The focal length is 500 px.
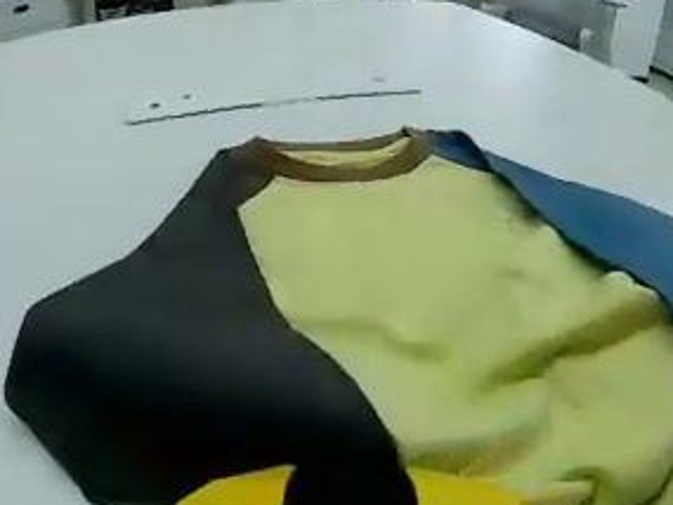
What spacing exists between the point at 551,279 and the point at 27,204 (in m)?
0.34

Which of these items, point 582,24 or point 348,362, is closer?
point 348,362

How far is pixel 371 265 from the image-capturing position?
9.94 inches

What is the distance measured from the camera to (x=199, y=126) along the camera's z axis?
402 mm

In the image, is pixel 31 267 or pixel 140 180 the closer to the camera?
pixel 31 267

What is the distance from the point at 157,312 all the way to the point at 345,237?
0.12 metres

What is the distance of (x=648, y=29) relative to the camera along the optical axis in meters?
3.56

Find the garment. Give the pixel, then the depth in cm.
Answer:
[440, 322], 22.0 cm

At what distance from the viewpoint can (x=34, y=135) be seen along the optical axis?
1.291 feet

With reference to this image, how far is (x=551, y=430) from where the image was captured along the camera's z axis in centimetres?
15.6

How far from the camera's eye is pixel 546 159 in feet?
1.27

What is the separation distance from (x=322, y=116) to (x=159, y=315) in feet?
0.95

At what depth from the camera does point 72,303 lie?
0.573ft

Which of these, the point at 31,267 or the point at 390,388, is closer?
the point at 390,388

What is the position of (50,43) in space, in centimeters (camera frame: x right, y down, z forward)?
(-50.1, -36.9, 71.6)

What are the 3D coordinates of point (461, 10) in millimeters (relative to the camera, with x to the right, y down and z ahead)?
(273, -534, 984)

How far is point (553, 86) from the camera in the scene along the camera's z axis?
0.57 m

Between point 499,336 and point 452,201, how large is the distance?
0.12 meters
